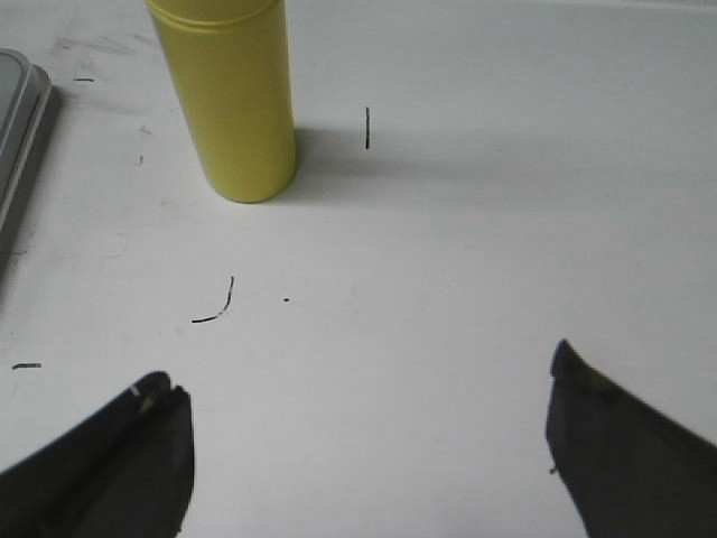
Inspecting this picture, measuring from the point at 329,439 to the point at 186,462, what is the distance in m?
0.197

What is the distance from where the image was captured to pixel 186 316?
32.9cm

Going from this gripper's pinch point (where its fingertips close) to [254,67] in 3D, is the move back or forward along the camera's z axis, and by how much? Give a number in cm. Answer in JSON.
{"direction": "forward", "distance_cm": 14.9}

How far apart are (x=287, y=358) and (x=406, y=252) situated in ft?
0.333

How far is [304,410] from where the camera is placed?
308 mm

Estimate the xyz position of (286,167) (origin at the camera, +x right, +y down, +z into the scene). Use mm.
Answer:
(-45, -57, 357)

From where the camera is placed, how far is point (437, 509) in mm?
288

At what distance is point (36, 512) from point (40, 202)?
339 mm

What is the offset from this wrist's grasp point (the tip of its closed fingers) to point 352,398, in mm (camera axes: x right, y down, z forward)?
(-5, 48, 195)

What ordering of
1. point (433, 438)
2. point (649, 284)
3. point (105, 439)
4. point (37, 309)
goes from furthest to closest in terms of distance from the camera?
point (649, 284) > point (37, 309) > point (433, 438) > point (105, 439)

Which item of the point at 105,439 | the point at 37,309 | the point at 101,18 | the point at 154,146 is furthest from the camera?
the point at 101,18

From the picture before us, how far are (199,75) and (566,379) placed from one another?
224 mm

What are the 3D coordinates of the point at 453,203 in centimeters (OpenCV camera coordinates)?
(6.7, -3.6, 37.7)

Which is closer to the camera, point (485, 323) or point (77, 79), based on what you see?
point (485, 323)

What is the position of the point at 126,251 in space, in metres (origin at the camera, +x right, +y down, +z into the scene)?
(-0.143, -0.003, 0.345)

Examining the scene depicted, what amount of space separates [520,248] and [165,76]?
28.4 cm

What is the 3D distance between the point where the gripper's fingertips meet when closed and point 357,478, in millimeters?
196

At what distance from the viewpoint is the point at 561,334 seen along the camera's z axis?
1.102ft

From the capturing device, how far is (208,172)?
0.351m

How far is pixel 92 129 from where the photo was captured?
1.266ft

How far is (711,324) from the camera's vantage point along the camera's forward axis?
0.344m

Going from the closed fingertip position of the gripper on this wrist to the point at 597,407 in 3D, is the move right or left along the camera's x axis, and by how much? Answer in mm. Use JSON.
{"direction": "right", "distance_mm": 38}

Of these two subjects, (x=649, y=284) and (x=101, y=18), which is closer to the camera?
(x=649, y=284)

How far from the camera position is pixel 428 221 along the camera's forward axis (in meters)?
0.369

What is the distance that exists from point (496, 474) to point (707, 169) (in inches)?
10.72

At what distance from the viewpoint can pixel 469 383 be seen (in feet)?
1.047
